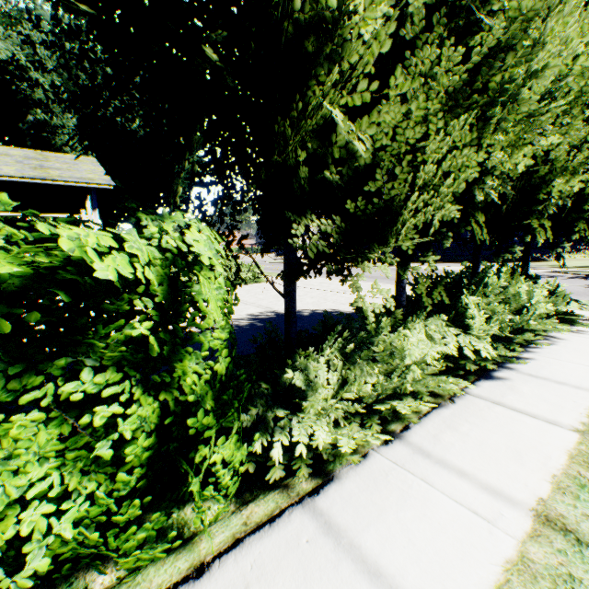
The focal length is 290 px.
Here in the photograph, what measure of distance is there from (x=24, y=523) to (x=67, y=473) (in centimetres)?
22

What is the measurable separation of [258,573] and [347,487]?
0.91 meters

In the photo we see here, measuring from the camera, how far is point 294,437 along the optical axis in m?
2.49

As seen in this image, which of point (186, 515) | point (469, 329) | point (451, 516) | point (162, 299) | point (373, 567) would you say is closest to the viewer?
point (162, 299)

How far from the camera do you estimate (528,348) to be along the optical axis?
534 cm

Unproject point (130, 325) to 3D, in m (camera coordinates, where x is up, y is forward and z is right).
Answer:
(-0.17, 1.60, -0.89)

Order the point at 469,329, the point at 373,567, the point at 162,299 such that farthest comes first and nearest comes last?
1. the point at 469,329
2. the point at 373,567
3. the point at 162,299

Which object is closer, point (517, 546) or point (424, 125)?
point (517, 546)

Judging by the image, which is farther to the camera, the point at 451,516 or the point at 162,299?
the point at 451,516

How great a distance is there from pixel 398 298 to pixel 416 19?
298 cm

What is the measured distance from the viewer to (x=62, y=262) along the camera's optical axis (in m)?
1.52

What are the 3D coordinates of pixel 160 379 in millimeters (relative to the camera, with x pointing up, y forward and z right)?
(-502, 1737, -790)

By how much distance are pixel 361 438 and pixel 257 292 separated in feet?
37.6

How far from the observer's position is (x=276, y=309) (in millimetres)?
9820

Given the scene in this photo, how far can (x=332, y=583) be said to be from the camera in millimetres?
1725

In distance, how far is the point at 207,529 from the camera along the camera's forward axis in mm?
1969

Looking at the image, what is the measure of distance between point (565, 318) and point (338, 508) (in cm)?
730

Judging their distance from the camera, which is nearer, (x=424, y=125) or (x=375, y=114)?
(x=375, y=114)

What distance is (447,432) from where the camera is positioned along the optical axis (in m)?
3.07

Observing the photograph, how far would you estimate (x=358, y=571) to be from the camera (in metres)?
1.78

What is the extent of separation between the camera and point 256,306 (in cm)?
1038

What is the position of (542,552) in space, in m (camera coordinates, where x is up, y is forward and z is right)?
(-1.62, 1.85, 1.56)

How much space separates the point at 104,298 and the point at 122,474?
0.93 meters
